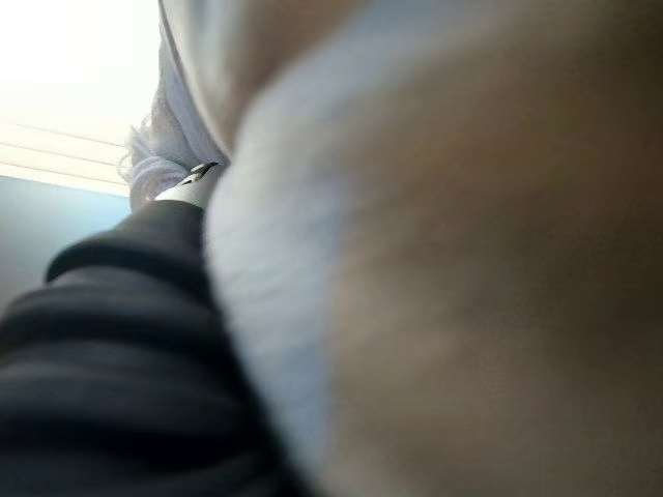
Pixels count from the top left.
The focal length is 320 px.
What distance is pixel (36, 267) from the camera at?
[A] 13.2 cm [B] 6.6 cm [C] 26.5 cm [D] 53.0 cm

D

